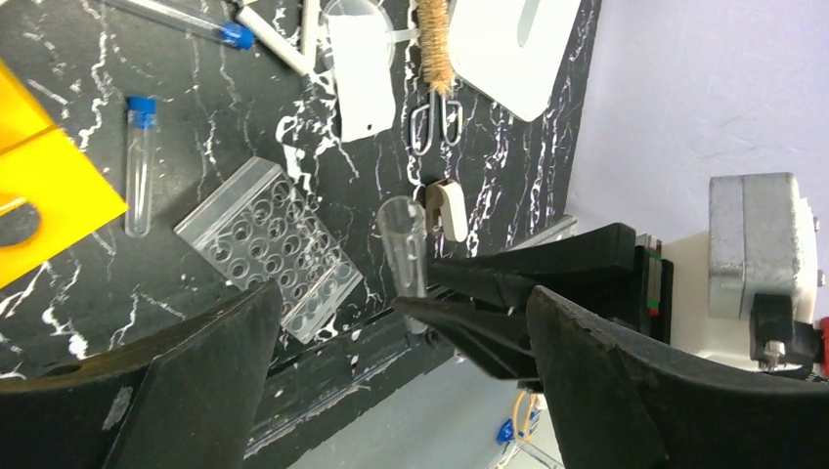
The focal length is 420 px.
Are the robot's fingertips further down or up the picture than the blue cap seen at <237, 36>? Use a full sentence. In the picture, the robot's fingertips appear further down.
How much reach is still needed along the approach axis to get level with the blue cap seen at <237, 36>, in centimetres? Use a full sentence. Along the gripper's pointing direction, the blue cap seen at <237, 36> lies ahead of the fingertips by 18.2 centimeters.
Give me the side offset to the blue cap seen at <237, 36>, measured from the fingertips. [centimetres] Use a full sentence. The side-to-side move that centers the gripper on the blue cap seen at <237, 36> is 10.4 centimeters to the left.
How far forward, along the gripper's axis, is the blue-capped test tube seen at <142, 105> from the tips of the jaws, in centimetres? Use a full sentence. The forward distance from the fingertips along the gripper's axis to the blue-capped test tube seen at <142, 105> is 12.7 centimeters.
